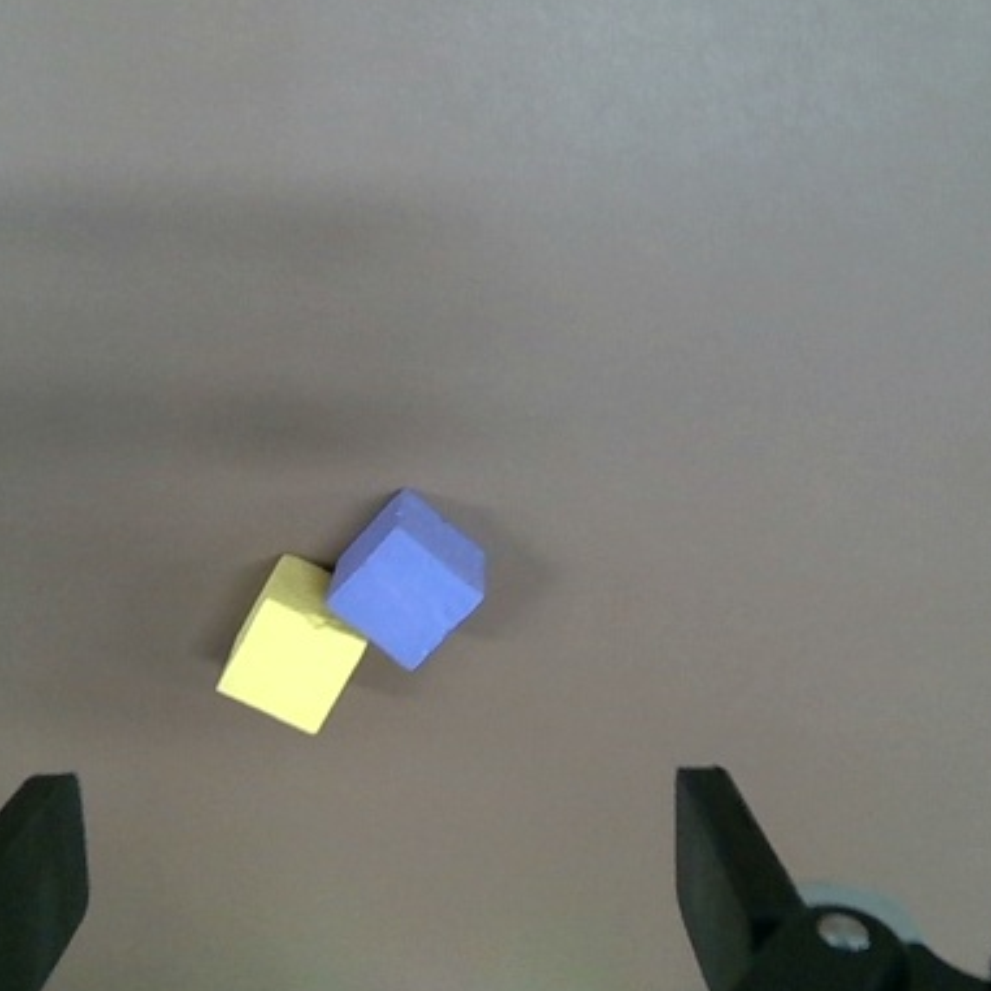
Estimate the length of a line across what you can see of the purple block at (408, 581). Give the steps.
Real span ≈ 7.5 cm
Edges: (363, 634), (455, 528)
Span in pixels = √((455 − 363)² + (634 − 528)²) = 140 px
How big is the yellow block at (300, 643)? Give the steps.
Real span ≈ 6.8 cm
Edges: (263, 712), (324, 600)
Span in pixels = √((324 − 263)² + (712 − 600)²) = 128 px
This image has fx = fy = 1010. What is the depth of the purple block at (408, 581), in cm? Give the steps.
Depth = focal length × real span ÷ span in pixels = 1010 × 7.5 ÷ 140 = 54.1 cm
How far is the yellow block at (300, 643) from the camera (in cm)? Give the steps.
Depth = focal length × real span ÷ span in pixels = 1010 × 6.8 ÷ 128 = 53.7 cm
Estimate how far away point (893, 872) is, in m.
0.621
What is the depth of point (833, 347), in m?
0.530
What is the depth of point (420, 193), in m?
0.515
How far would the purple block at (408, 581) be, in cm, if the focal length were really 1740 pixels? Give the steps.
Depth = focal length × real span ÷ span in pixels = 1740 × 7.5 ÷ 140 = 93.2 cm
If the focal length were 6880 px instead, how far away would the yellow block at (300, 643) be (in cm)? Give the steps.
Depth = focal length × real span ÷ span in pixels = 6880 × 6.8 ÷ 128 = 365.5 cm
